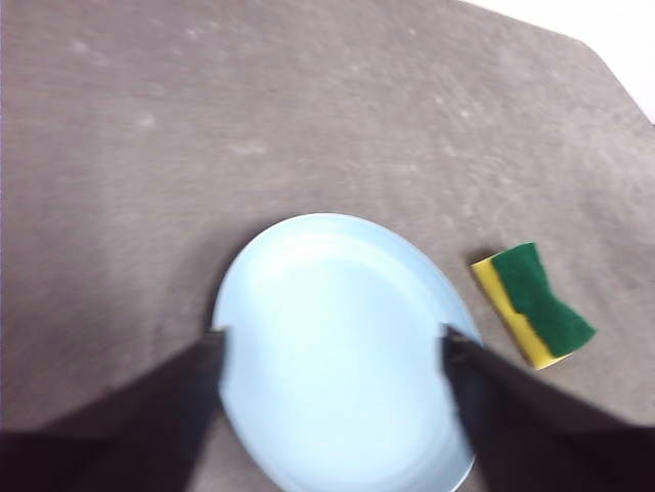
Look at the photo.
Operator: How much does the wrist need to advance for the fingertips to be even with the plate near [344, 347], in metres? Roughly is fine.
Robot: 0.16 m
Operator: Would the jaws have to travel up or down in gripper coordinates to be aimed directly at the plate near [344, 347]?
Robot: Down
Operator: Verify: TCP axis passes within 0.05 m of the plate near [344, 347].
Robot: No
